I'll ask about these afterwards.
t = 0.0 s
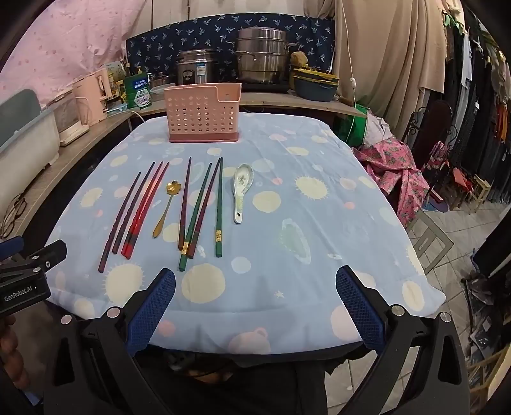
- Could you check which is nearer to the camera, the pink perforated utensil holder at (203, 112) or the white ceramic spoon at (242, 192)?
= white ceramic spoon
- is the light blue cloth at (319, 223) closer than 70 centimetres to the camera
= Yes.
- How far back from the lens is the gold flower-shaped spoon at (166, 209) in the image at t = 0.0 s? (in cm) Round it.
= 29
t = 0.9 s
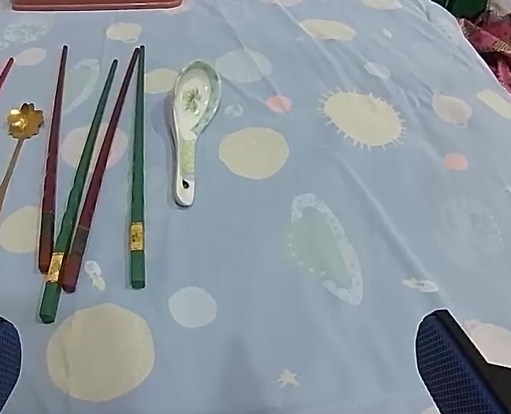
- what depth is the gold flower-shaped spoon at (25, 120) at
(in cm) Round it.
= 31
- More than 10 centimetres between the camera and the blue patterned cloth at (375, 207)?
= Yes.
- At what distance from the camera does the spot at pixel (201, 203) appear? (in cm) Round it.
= 29
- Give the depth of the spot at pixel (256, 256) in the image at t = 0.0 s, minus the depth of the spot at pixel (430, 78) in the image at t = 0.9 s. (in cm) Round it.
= -16
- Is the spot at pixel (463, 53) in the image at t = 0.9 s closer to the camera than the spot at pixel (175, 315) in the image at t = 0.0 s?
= No.
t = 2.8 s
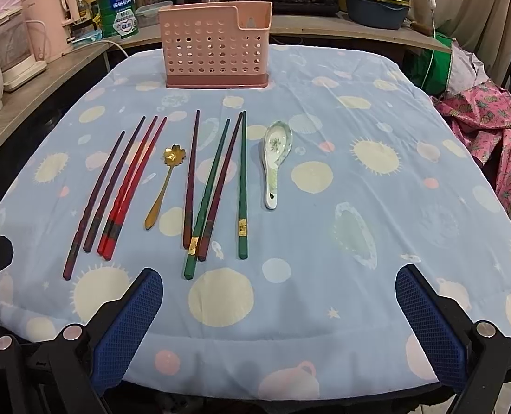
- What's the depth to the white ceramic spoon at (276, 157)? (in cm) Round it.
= 33
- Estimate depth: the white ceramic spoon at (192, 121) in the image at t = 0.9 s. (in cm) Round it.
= 33
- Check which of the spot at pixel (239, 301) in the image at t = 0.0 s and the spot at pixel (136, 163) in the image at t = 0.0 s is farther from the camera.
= spot at pixel (136, 163) in the image at t = 0.0 s
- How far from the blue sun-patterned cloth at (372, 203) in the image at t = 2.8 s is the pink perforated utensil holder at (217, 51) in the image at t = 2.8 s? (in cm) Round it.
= 34
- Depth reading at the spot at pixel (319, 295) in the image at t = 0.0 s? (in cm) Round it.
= 21
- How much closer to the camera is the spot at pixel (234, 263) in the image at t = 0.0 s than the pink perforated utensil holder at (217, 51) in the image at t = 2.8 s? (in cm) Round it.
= 18
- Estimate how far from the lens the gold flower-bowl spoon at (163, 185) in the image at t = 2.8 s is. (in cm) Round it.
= 31
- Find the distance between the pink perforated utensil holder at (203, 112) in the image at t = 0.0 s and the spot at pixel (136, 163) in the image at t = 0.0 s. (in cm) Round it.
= 20
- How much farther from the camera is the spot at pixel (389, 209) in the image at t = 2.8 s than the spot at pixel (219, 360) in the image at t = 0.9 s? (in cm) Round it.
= 5
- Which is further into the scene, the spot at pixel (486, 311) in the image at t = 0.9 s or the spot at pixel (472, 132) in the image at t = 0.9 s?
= spot at pixel (472, 132) in the image at t = 0.9 s
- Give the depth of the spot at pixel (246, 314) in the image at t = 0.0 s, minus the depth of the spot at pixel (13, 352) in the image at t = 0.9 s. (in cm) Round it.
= 8
